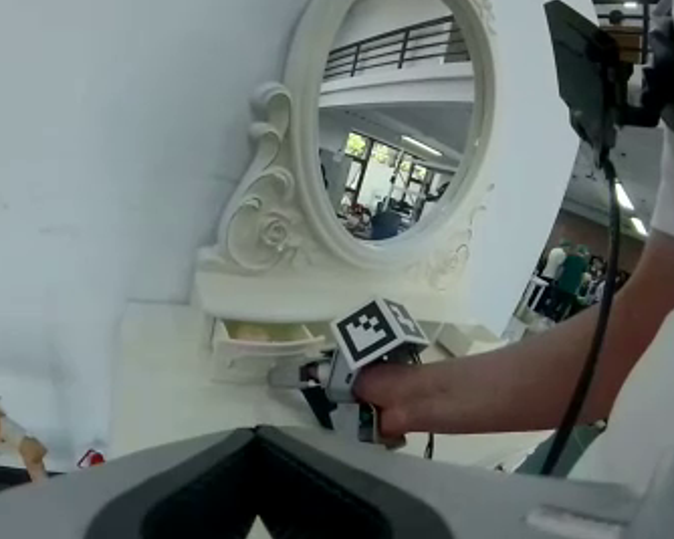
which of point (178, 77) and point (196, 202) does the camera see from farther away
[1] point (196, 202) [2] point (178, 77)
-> 1
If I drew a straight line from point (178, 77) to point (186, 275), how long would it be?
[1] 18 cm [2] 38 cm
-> 2
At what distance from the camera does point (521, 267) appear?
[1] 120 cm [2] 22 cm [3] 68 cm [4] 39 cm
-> 1
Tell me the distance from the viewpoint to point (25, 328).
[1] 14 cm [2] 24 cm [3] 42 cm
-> 3
